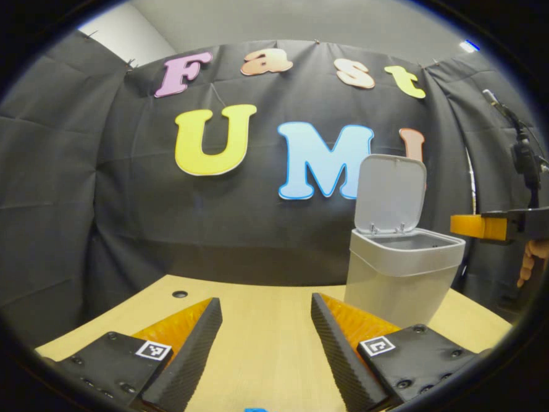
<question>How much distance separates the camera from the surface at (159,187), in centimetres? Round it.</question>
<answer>70 centimetres</answer>
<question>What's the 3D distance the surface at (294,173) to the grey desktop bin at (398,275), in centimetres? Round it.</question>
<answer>52 centimetres</answer>
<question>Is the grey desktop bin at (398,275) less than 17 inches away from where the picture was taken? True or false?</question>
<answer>true</answer>
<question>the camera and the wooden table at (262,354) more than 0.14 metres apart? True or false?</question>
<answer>true</answer>
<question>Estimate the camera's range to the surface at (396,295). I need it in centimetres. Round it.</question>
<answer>26 centimetres</answer>
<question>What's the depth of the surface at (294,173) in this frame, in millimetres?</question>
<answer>695 millimetres</answer>
